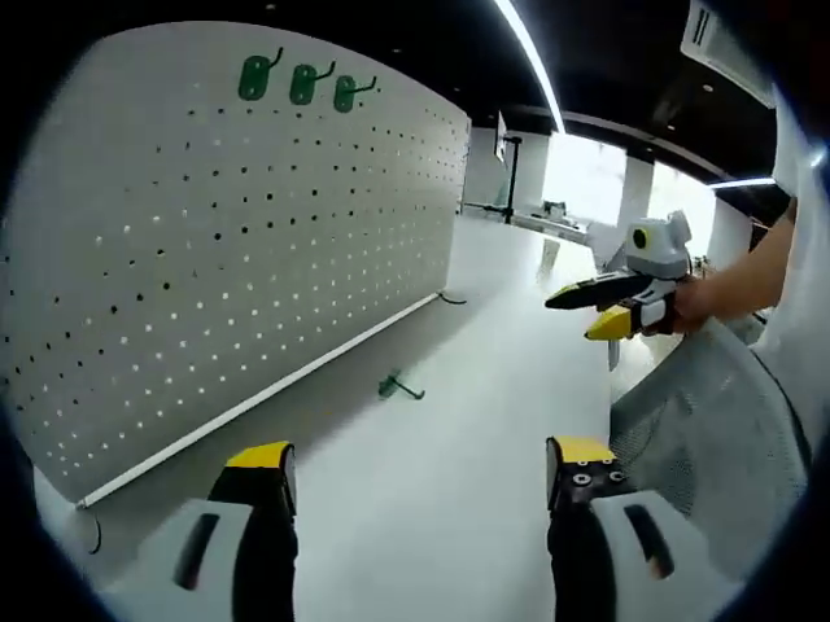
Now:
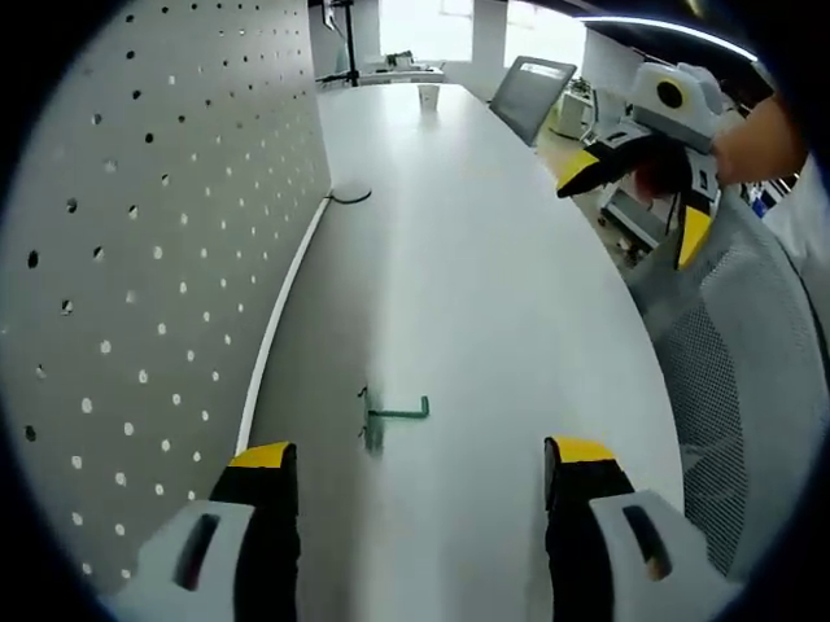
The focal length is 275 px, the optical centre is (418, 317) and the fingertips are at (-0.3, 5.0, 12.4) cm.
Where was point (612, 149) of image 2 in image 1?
[594, 283]
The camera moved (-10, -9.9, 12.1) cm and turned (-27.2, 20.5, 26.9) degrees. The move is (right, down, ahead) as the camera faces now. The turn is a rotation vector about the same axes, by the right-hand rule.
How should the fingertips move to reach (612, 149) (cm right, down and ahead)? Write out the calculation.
Match in image 1: (594, 283)
Lens distortion: too large to triangulate
Depth by eye ~ 14.3 cm
Right of the camera ~ 15.1 cm
Down from the camera ~ -13.0 cm
From the fingertips = (right, down, depth) - fingertips = (15.1, -13.0, 14.3) - (-0.3, 5.0, 12.4) = (15.4, -18.0, 1.9) cm
If I closed now, would that point be between the fingertips? no
